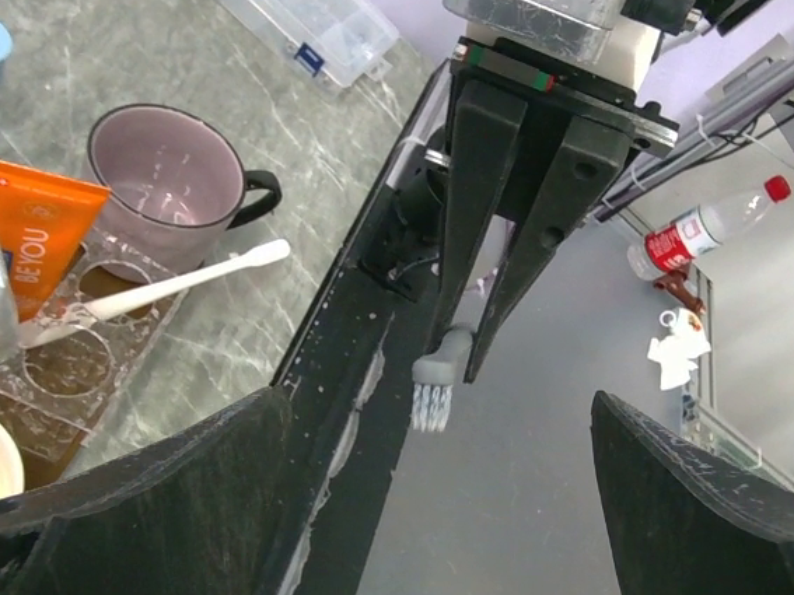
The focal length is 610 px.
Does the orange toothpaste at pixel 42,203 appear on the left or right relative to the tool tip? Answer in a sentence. To line up with the orange toothpaste at pixel 42,203, the gripper must shift left.
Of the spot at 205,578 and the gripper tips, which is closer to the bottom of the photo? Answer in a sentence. The spot at 205,578 is nearer the bottom of the photo than the gripper tips.
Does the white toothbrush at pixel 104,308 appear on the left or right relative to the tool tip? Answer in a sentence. To line up with the white toothbrush at pixel 104,308, the gripper must shift left.
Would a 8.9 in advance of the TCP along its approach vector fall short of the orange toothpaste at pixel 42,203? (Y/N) N
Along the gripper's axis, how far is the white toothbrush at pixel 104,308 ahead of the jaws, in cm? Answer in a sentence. The gripper's remaining advance to be level with the white toothbrush at pixel 104,308 is 12.7 cm.
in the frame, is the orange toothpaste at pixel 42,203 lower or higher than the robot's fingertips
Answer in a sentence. The orange toothpaste at pixel 42,203 is higher in the frame.
